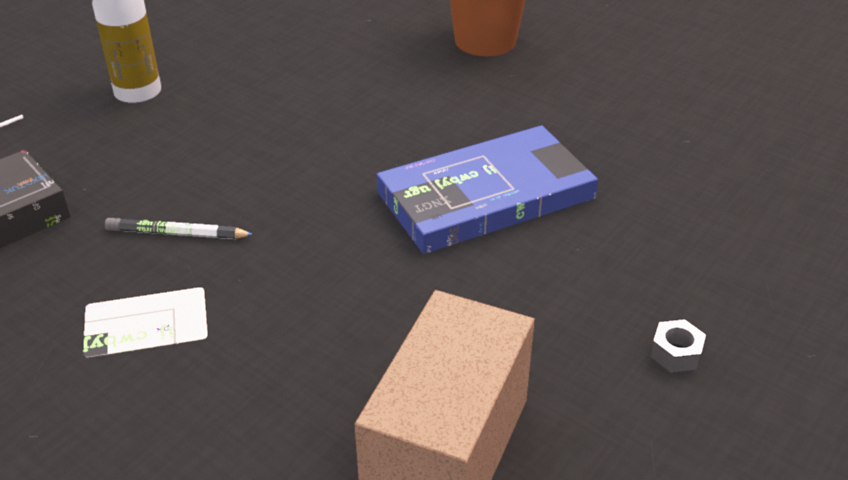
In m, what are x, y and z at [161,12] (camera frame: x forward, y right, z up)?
(1.079, -0.289, 0.250)

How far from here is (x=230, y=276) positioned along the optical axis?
753 mm

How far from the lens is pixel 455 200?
0.790m

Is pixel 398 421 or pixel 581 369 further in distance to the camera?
pixel 581 369

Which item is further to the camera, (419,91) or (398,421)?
(419,91)

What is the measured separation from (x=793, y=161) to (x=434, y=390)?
1.536 ft

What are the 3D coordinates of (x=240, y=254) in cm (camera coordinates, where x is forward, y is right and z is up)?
(77.3, -14.5, -1.1)

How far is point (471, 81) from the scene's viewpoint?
96.9cm

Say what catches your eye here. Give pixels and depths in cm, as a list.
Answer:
- nut (679, 337): 69.4 cm
- box (448, 395): 56.0 cm

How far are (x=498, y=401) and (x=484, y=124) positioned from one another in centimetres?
40.0

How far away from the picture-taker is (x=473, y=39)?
994 mm

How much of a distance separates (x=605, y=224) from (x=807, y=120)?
10.20 inches

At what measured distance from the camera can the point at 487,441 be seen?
1.855 feet

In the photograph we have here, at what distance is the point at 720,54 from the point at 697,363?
0.447m

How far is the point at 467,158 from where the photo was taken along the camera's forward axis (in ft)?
2.736

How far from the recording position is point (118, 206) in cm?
81.9

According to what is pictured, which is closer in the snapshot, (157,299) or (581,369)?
(581,369)

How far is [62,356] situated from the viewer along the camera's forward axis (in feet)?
2.265
